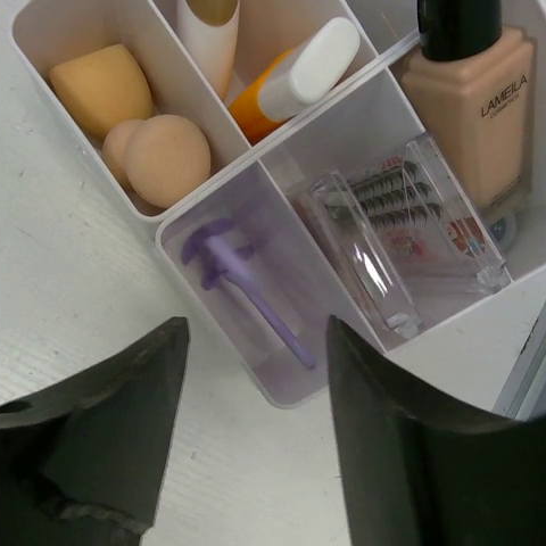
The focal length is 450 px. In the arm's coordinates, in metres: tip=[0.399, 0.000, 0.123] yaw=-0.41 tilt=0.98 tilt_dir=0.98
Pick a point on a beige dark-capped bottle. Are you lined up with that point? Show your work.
Beige dark-capped bottle: pixel (473, 102)
Going straight down, the gripper lands at: (215, 321)
Error right in the picture ≈ 0.062 m
Error up in the picture ≈ 0.071 m
Picture right, in the arm's axes = (cos(yaw), sin(yaw)) = (cos(-0.41), sin(-0.41)) = (0.917, -0.399)
Picture up, in the arm's axes = (-sin(yaw), cos(yaw)) = (0.399, 0.917)
Move = error right × picture right + error up × picture up = 0.062 × (0.917, -0.399) + 0.071 × (0.399, 0.917) = (0.085, 0.040) m
Goal = tip + move = (0.399, 0.000) + (0.085, 0.040) = (0.484, 0.040) m
Length of the move = √(0.085² + 0.040²) = 0.094 m
Lined up (within 0.02 m)? 0.094 ≥ 0.02, so no
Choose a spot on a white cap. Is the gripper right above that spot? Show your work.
White cap: pixel (291, 80)
Going straight down, the gripper lands at: (215, 321)
Error right in the picture ≈ 0.008 m
Error up in the picture ≈ 0.080 m
Picture right, in the arm's axes = (cos(yaw), sin(yaw)) = (cos(-0.41), sin(-0.41)) = (0.917, -0.399)
Picture up, in the arm's axes = (-sin(yaw), cos(yaw)) = (0.399, 0.917)
Move = error right × picture right + error up × picture up = 0.008 × (0.917, -0.399) + 0.080 × (0.399, 0.917) = (0.039, 0.070) m
Goal = tip + move = (0.399, 0.000) + (0.039, 0.070) = (0.438, 0.070) m
Length of the move = √(0.039² + 0.070²) = 0.080 m
Lined up (within 0.02 m)? 0.080 ≥ 0.02, so no
